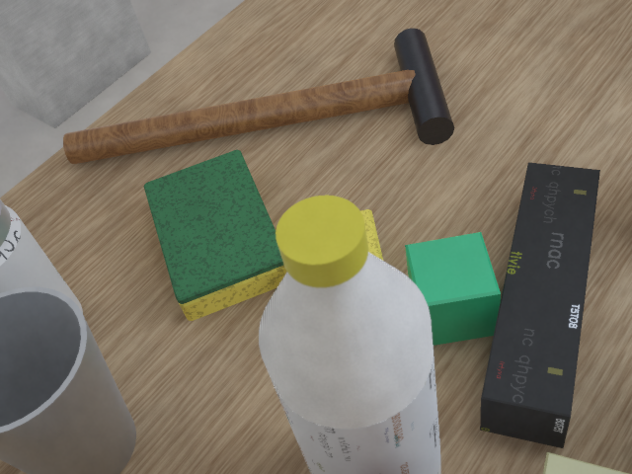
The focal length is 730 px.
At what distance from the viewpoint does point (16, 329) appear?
0.392m

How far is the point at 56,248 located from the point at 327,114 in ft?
0.739

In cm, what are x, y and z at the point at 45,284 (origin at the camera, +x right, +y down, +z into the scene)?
(-16.1, 2.9, 43.9)

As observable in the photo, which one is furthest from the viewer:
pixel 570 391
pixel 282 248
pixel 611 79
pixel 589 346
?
pixel 611 79

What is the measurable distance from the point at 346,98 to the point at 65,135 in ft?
0.728

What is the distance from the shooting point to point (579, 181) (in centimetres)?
44.8

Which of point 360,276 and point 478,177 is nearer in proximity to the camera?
point 360,276

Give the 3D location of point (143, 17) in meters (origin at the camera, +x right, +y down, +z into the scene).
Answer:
(-0.485, -0.619, 2.069)

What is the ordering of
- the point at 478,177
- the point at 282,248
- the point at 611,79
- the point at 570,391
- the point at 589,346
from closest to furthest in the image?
the point at 282,248 → the point at 570,391 → the point at 589,346 → the point at 478,177 → the point at 611,79

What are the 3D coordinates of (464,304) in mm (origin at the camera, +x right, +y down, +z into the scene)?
(82, 37, 405)

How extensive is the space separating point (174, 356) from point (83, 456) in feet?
0.316

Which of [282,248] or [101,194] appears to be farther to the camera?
[101,194]

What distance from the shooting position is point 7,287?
0.412m

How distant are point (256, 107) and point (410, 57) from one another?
12.6 centimetres

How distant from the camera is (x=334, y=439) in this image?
11.57 inches

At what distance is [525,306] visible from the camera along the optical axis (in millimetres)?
398

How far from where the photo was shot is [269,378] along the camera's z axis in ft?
1.442

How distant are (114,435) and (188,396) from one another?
5.8cm

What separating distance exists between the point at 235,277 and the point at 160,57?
62.76 inches

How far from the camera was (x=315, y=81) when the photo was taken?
61.1 centimetres

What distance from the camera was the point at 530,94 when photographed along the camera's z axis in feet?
1.837

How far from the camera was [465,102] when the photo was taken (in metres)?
0.566

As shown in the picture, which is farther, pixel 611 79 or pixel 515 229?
pixel 611 79
